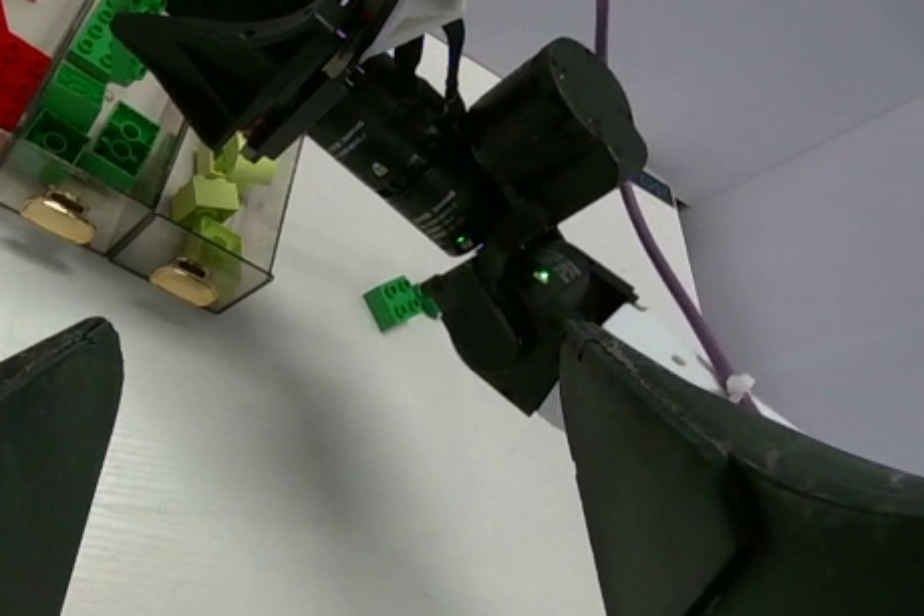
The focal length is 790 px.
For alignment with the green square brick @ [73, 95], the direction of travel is left.
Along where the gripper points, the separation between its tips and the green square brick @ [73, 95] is 27.8 centimetres.
